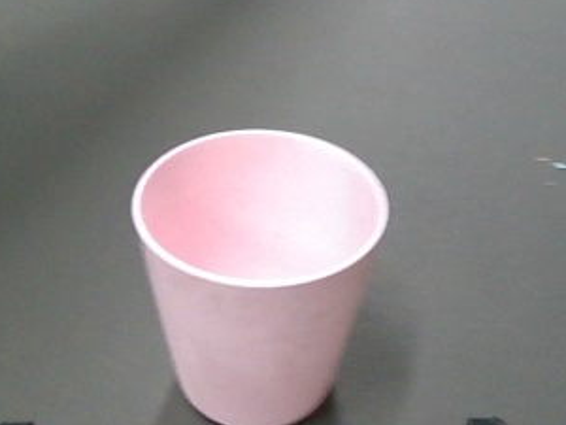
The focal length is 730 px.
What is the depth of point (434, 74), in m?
0.46
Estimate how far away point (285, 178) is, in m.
0.25
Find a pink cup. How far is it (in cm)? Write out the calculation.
Position in the image: (261, 223)
Endpoints: (197, 408), (283, 132)
Span in pixels = √((283 − 197)² + (408 − 132)²) = 289 px
Actual span ≈ 9.8 cm
Depth = focal length × actual span / span in pixels = 730 × 9.8 / 289 = 24.8 cm
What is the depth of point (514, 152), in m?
0.40
